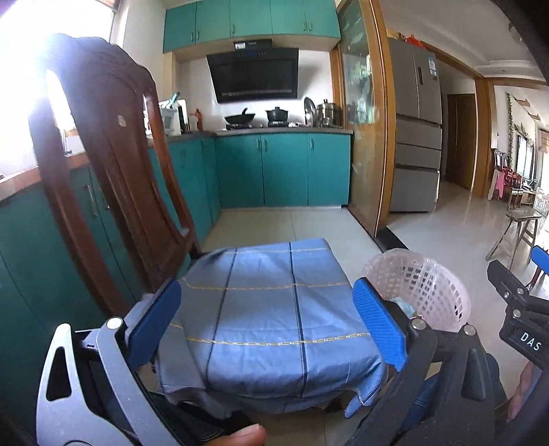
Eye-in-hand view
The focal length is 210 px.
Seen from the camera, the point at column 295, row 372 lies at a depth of 0.27 m.
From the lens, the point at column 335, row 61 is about 1.80 m away.
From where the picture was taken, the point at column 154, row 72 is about 1.42 m away.
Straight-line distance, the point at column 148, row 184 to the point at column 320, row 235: 1.40 m.
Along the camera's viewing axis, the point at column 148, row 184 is 0.40 m out.
